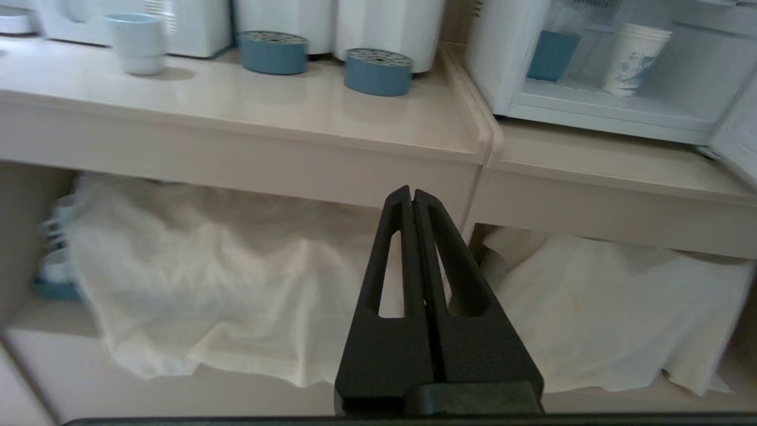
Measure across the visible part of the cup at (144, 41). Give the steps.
Physical size ≈ 7.2 cm
Edge pixels: (113, 49), (164, 37)
Size in pixels = √((164 − 113)² + (49 − 37)²) = 52 px
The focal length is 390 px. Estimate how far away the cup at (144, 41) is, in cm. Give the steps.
Distance = focal length × physical size ÷ size in pixels = 390 × 7.2 ÷ 52 = 54.0 cm
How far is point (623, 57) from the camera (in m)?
0.614
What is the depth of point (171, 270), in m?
0.762
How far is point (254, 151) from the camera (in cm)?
50.7
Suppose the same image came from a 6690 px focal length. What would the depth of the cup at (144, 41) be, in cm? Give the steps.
Distance = focal length × physical size ÷ size in pixels = 6690 × 7.2 ÷ 52 = 926.3 cm
